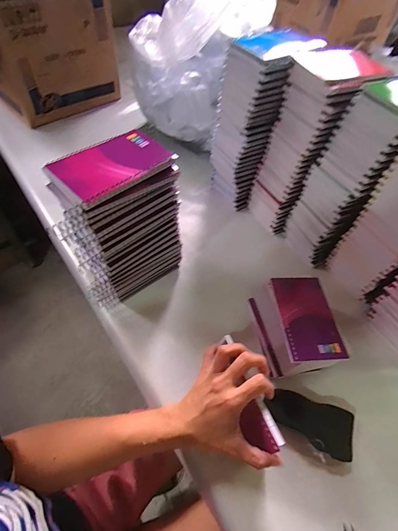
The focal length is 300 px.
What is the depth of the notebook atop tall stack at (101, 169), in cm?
34.9
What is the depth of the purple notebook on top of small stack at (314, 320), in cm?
42.9
